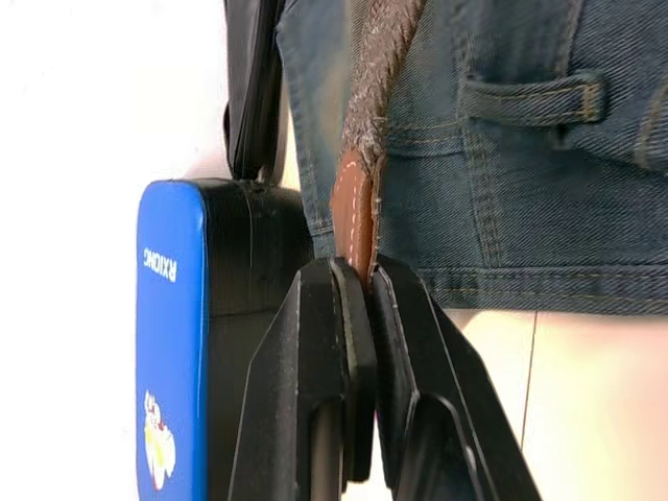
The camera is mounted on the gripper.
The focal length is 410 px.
[request] what depth is the point at [189, 282] at
(in inches) Answer in a sentence.
[reply] That's 10.5 inches.
[request] does the point at [504, 268] sit further than 3 inches away from the lens
Reply YES or NO.
[reply] YES.
[request] The point at [234, 152] vs the point at [207, 446]: is the first one nearer the camera? Reply YES or NO.
[reply] NO.
[request] In terms of distance from the camera, does the point at [232, 79] exceed the point at [576, 168]? Reply YES or NO.
[reply] YES.
[request] Need depth of the point at [194, 249] from the camera. (in inches) Tell me briefly.
[reply] About 10.1 inches.
